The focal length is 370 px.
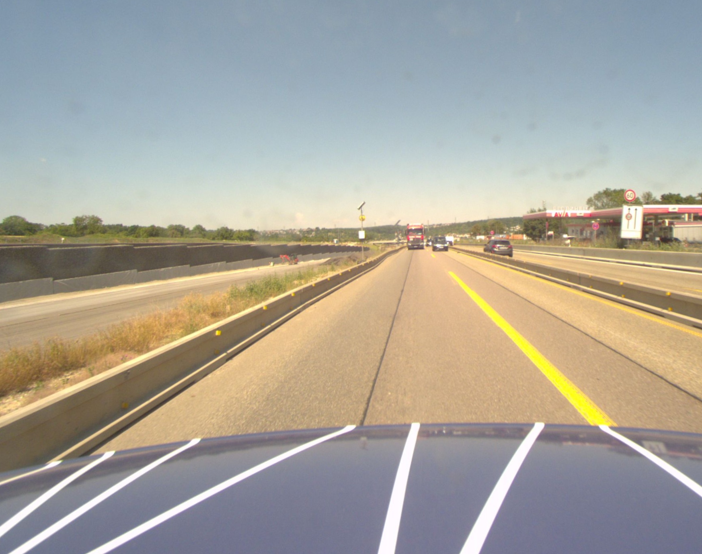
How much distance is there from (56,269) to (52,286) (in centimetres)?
165

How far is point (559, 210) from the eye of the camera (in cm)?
4635

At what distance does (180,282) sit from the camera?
157ft

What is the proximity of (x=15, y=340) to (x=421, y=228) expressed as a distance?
44620 mm

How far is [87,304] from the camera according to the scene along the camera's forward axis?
1196 inches

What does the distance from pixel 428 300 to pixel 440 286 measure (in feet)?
8.39

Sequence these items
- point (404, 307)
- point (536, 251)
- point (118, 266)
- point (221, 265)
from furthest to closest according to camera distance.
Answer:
point (221, 265) → point (118, 266) → point (536, 251) → point (404, 307)

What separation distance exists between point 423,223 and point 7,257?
4550 cm

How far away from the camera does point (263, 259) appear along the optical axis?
272 feet

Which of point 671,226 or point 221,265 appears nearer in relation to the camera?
point 671,226

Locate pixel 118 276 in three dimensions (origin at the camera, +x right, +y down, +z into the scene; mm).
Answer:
(-25430, -355, 47385)

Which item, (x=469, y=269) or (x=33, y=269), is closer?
(x=469, y=269)

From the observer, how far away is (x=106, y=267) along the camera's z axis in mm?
46192

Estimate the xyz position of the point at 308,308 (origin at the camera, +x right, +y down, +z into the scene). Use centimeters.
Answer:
(-87, 73, 922)

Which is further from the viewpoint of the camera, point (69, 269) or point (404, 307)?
point (69, 269)

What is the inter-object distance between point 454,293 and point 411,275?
5781 millimetres

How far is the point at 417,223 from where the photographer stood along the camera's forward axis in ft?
183

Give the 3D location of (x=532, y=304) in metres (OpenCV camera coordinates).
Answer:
(4.36, 0.66, 8.11)

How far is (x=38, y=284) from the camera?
39.1 metres

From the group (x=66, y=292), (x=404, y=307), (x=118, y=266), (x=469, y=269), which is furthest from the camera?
(x=118, y=266)

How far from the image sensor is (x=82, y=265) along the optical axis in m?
43.4

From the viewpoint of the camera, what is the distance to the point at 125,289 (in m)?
42.2

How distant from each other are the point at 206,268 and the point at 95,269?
63.7 feet
